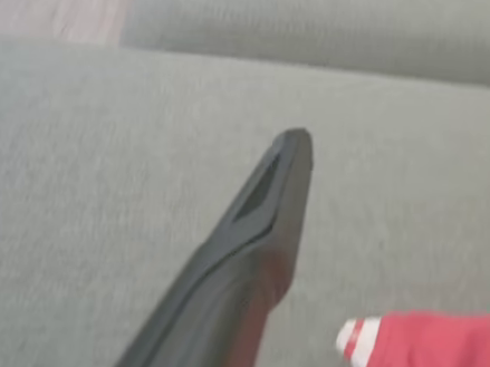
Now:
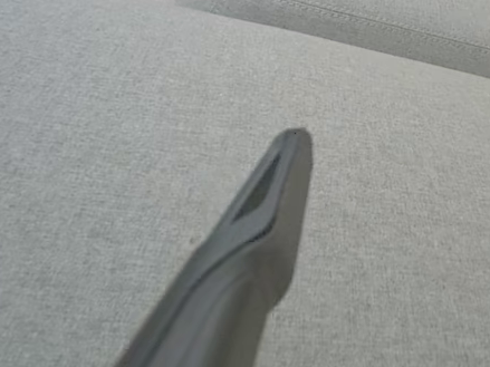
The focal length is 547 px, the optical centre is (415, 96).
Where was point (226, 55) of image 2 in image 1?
[168, 116]
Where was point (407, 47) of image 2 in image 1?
[368, 50]
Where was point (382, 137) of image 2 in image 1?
[334, 194]
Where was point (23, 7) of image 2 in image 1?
out of view
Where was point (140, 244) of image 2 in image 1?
out of view
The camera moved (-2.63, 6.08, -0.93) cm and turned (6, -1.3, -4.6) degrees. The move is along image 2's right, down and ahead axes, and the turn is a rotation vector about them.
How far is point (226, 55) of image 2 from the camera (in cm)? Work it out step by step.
Match in image 1: (168, 116)
Lens distortion: small
Corrected for the turn = (168, 116) rotated by (-6, 1.3, 4.6) degrees = (178, 154)
Disparity in y = 154 - 55 = 99 px
Pixels from centre = 154 - 96 = 58 px
Depth = (focal length * move down - pixels from centre * move ahead) / disparity = (547 * 6.08 - 58 * (-0.93)) / 99 = (3325.76 - (-53.94)) / 99 = 3379.7 / 99 = 34.1 cm
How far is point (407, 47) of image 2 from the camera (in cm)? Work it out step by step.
Match in image 1: (368, 50)
Lens distortion: small
Corrected for the turn = (368, 50) rotated by (-6, 1.3, 4.6) degrees = (382, 104)
Disparity in y = 104 - 47 = 57 px
Pixels from centre = 104 - 96 = 8 px
Depth = (focal length * move down - pixels from centre * move ahead) / disparity = (547 * 6.08 - 8 * (-0.93)) / 57 = (3325.76 - (-7.44)) / 57 = 3333.2 / 57 = 58.5 cm
